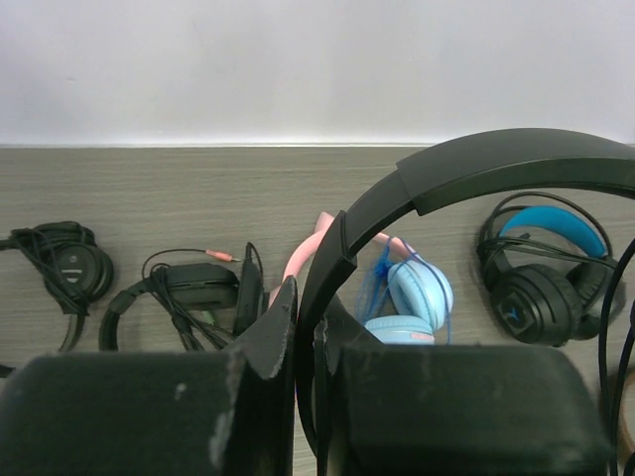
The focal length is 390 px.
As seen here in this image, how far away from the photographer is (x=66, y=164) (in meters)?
0.553

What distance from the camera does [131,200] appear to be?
539 mm

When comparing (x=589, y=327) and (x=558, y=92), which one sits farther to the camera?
(x=558, y=92)

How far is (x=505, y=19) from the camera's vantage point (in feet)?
1.489

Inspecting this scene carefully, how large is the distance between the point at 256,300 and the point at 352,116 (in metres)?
0.313

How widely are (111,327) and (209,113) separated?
0.312m

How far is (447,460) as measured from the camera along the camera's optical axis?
29 mm

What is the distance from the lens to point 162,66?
0.474 metres

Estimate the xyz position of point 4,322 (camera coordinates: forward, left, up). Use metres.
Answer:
(0.454, 0.371, -0.098)

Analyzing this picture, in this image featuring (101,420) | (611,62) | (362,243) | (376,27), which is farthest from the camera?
(611,62)

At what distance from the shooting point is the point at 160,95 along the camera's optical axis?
0.514m

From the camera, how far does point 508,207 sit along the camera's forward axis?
22.29 inches

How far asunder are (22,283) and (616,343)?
77.3 cm

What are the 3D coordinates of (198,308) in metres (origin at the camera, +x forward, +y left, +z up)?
(0.446, 0.137, -0.079)

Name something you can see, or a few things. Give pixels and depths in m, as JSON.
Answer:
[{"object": "headphones", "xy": [496, 160], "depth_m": 0.080}, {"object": "wood-grain table", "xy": [199, 182], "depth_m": 0.562}]

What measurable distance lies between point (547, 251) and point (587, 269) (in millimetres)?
48

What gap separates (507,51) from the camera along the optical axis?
1.622 ft

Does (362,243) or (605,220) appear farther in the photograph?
(605,220)
